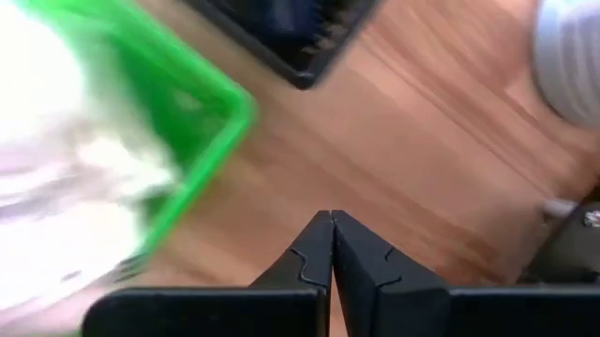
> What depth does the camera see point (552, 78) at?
16.1 cm
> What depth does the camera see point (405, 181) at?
17.5 cm
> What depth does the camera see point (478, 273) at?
19.2 cm
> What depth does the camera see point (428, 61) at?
16.5 cm
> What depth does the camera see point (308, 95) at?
16.0 cm
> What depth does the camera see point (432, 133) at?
17.2 cm
